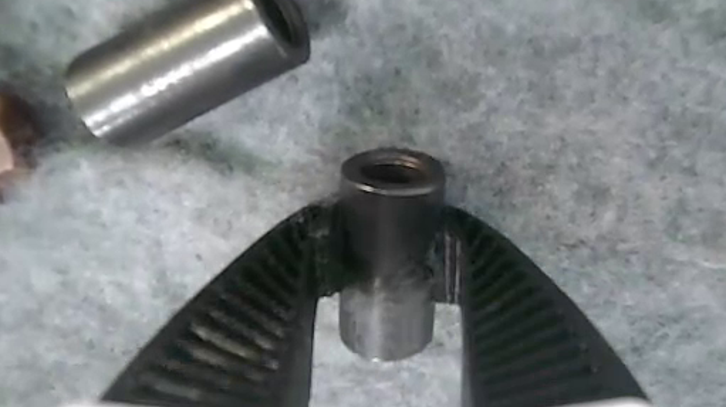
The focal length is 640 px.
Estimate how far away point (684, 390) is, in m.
0.131
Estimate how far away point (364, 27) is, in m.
0.109
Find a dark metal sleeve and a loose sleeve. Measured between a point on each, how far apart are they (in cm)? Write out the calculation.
Dark metal sleeve: pixel (389, 321), depth ≈ 11.0 cm
Loose sleeve: pixel (186, 71), depth ≈ 9.6 cm
Gap in the image plane ≈ 5.1 cm
Depth gap = 11.0 - 9.6 = 1.4 cm
Straight-line distance = √(gap in the image plane² + depth gap²) = √(5.1² + 1.4²) = 5.3 cm
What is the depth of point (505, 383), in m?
0.082
